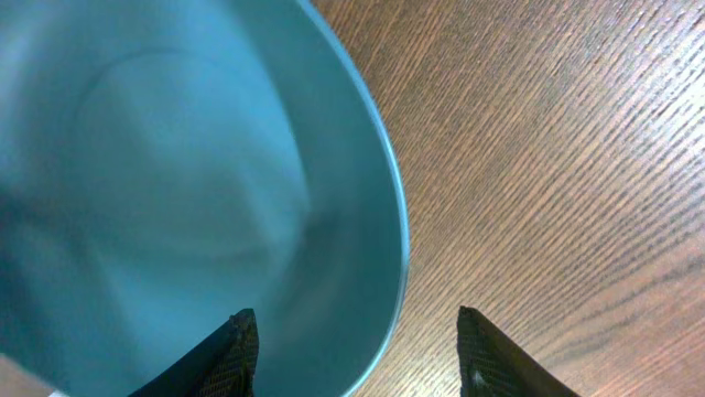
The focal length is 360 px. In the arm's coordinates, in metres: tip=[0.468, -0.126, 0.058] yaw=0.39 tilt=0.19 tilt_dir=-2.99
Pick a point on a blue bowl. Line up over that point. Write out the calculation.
Blue bowl: pixel (202, 194)
Spot straight below the gripper: (377, 222)
Offset right in the image: about -0.082 m
Offset up in the image: about 0.007 m
Image right, in the arm's axes = (cos(yaw), sin(yaw)) = (cos(0.39), sin(0.39)) = (0.925, 0.380)
Image up, in the arm's axes = (-sin(yaw), cos(yaw)) = (-0.380, 0.925)
Move = offset right * image right + offset up * image up = -0.082 * (0.925, 0.380) + 0.007 * (-0.380, 0.925) = (-0.079, -0.025) m
New position = tip + move = (0.468, -0.126) + (-0.079, -0.025) = (0.389, -0.151) m
Distance to move = sqrt((-0.079)^2 + (-0.025)^2) = 0.083 m
Lined up before moving (within 0.02 m)? 0.083 >= 0.02, so no
